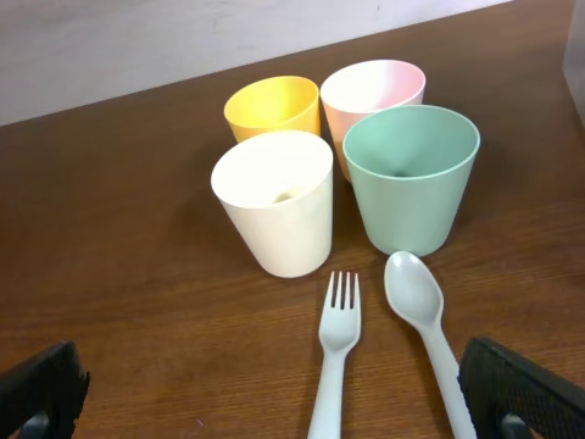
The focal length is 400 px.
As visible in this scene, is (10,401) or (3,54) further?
(3,54)

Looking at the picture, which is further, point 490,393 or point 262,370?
point 262,370

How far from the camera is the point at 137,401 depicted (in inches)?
9.62

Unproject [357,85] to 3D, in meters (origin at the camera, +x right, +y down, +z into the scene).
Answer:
(0.053, -0.109, 0.326)

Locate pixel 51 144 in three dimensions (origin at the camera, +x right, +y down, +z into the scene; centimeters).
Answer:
(-33.3, -10.4, 53.1)

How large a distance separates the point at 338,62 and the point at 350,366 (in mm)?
414

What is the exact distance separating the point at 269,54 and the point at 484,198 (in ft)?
1.297

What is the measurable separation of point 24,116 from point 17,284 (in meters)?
0.394

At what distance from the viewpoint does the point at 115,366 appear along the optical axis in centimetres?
26.5

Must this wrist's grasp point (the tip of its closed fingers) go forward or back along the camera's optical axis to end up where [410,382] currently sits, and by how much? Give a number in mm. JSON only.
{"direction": "forward", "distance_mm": 127}

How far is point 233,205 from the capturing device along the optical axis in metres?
0.229

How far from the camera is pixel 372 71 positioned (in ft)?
1.054

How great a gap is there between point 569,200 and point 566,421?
10.89 inches

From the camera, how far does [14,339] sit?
30.0 cm

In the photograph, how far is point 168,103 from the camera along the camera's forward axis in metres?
0.545

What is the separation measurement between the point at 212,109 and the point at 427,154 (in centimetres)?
31.6

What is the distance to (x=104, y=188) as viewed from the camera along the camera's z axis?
0.426 m

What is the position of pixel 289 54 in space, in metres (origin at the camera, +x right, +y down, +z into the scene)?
(-0.005, -0.241, 0.578)

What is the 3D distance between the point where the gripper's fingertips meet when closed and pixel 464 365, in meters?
0.046

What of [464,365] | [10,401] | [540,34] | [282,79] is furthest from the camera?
[540,34]

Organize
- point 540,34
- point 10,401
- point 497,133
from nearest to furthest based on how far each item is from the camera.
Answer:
point 10,401
point 497,133
point 540,34

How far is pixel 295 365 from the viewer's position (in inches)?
9.51

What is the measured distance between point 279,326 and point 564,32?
18.55 inches

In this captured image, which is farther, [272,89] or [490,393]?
[272,89]

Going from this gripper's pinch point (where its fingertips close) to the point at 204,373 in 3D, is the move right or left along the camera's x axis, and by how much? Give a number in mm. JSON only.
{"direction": "left", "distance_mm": 52}

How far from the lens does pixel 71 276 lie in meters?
0.337

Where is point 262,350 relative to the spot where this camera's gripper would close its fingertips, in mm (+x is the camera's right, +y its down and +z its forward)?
(-15, 50, 158)
